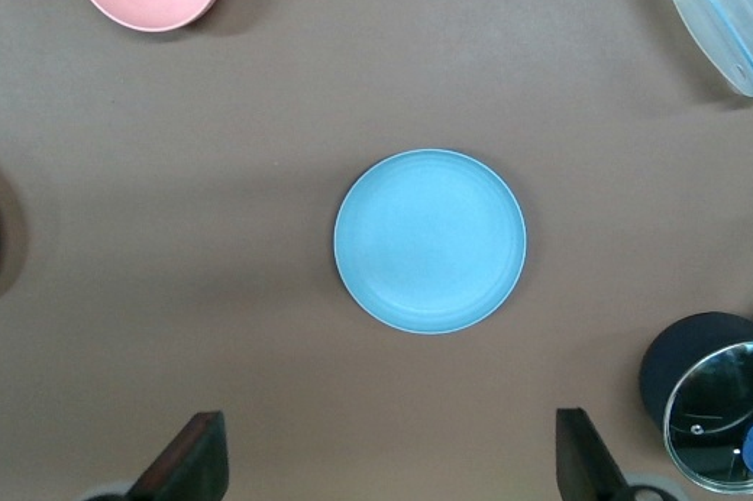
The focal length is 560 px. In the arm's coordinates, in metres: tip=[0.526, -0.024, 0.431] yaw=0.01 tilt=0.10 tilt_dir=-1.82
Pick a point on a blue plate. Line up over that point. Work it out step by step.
Blue plate: at (427, 241)
Spot straight below the gripper: (426, 183)
Gap right in the picture ≈ 0.000 m
Gap up in the picture ≈ -0.062 m
Picture right, in the arm's axes = (cos(yaw), sin(yaw)) = (cos(0.01), sin(0.01)) = (1.000, 0.010)
Picture up, in the arm's axes = (-sin(yaw), cos(yaw)) = (-0.010, 1.000)
Move = gap right × picture right + gap up × picture up = 0.000 × (1.000, 0.010) + (-0.062) × (-0.010, 1.000) = (0.001, -0.062) m
Target = tip + move = (0.526, -0.024) + (0.001, -0.062) = (0.527, -0.086) m
Distance to move = √(0.001² + (-0.062)²) = 0.062 m
Lined up already (within 0.02 m)? 0.062 ≥ 0.02, so no
